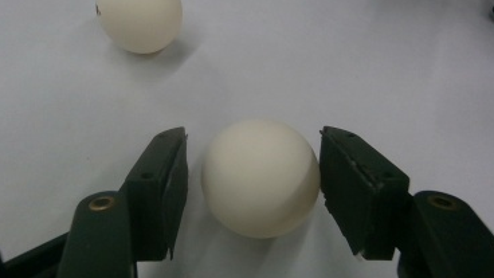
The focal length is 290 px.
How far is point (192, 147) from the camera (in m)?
0.127
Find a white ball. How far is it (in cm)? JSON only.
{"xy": [259, 168], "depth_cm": 7.7}
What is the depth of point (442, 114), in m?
0.160
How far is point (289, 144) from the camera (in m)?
0.080
